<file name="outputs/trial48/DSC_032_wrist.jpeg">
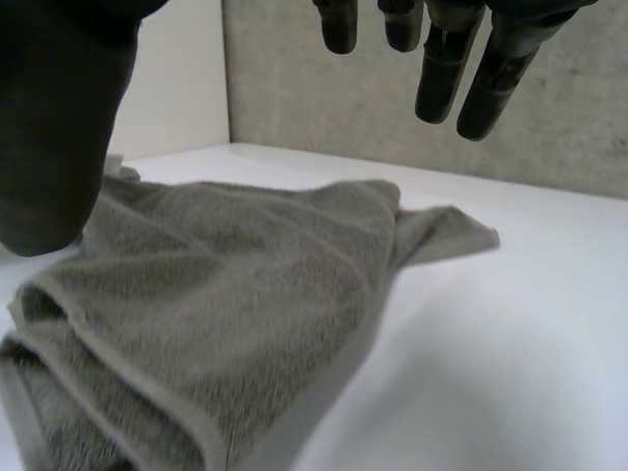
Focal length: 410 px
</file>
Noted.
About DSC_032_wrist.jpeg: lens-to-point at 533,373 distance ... 227 mm
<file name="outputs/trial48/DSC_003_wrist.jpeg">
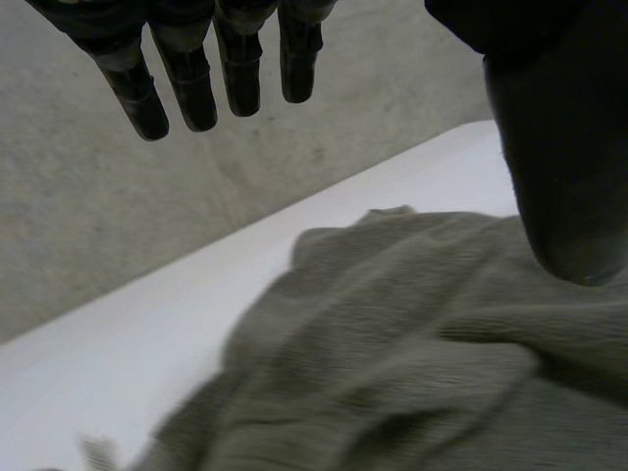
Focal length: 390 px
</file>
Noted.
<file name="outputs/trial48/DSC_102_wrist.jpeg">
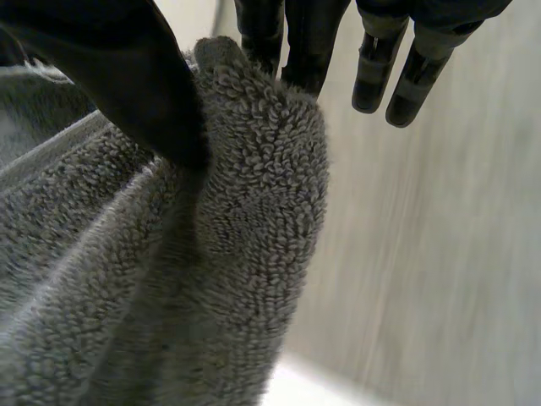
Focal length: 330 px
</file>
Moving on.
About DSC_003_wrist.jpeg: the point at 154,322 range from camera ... 455 mm
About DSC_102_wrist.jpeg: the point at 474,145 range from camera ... 511 mm
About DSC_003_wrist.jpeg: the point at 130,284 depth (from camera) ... 630 mm
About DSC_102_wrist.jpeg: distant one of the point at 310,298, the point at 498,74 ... The point at 310,298
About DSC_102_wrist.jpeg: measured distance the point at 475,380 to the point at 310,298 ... 281 mm
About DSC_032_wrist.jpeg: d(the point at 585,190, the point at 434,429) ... 555 mm
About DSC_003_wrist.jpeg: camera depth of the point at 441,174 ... 634 mm
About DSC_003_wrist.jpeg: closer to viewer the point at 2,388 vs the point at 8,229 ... The point at 2,388
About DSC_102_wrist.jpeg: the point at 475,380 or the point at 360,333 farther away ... The point at 360,333
